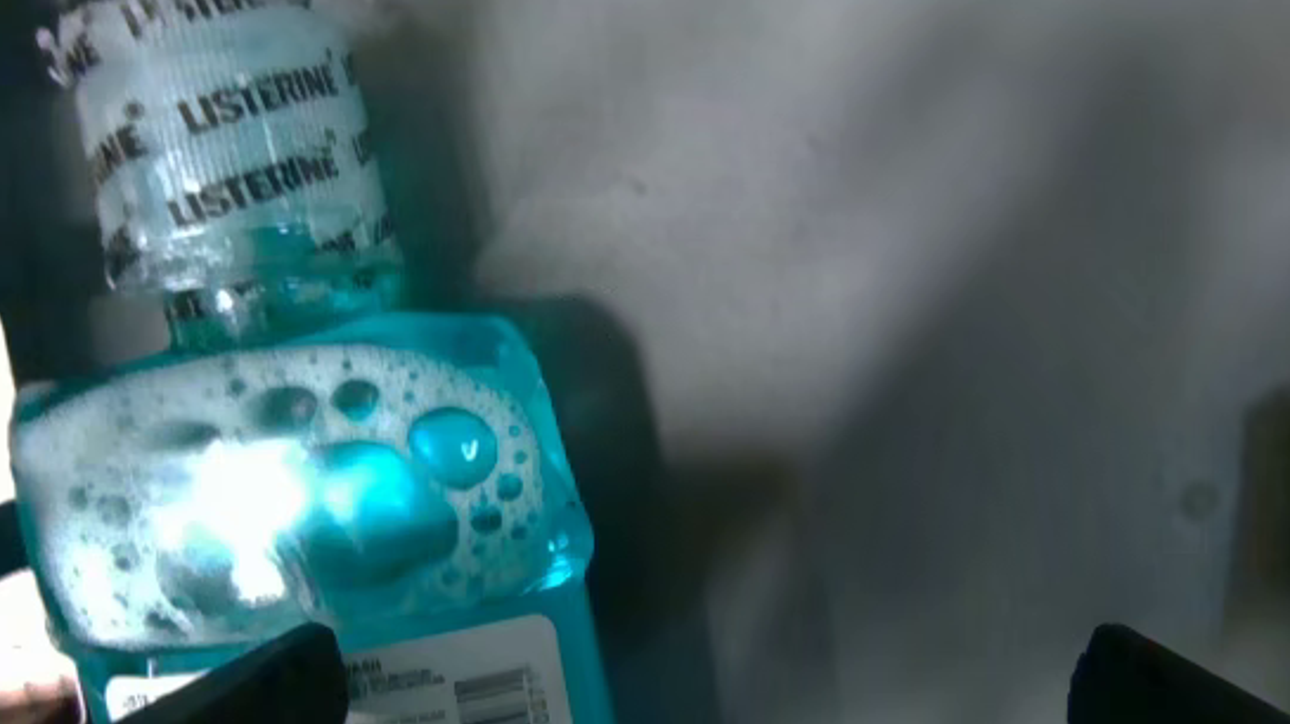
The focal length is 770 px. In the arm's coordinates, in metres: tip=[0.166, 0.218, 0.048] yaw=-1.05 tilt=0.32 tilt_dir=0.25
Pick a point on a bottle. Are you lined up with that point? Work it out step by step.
Bottle: at (301, 472)
Where the gripper would land: (674, 569)
Gap right in the image ≈ -0.047 m
Gap up in the image ≈ 0.024 m
Image right, in the arm's axes = (cos(yaw), sin(yaw)) = (cos(-1.05), sin(-1.05)) = (0.498, -0.867)
Image up, in the arm's axes = (-sin(yaw), cos(yaw)) = (0.867, 0.498)
Move = gap right × image right + gap up × image up = -0.047 × (0.498, -0.867) + 0.024 × (0.867, 0.498) = (-0.003, 0.053) m
New position = tip + move = (0.166, 0.218) + (-0.003, 0.053) = (0.163, 0.271) m
Distance to move = √((-0.003)² + 0.053²) = 0.053 m
Lined up (within 0.02 m)? 0.053 ≥ 0.02, so no
